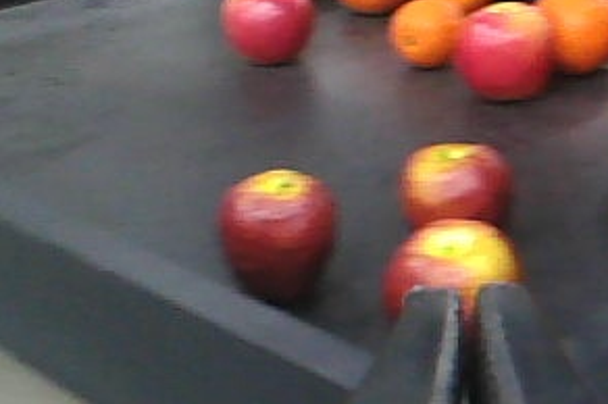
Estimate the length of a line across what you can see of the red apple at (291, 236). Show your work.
Physical size ≈ 6.8 cm
Edge pixels: (221, 236), (334, 236)
Size in the image = 334 - 221 = 113 px
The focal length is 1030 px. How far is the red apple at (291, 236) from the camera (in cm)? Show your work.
Depth = focal length · physical size / size in the image = 1030 · 6.8 / 113 = 62.0 cm
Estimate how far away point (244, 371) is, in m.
0.50
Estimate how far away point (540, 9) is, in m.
1.02
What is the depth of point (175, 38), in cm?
123.1
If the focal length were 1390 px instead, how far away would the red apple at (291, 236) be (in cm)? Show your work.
Depth = focal length · physical size / size in the image = 1390 · 6.8 / 113 = 83.6 cm
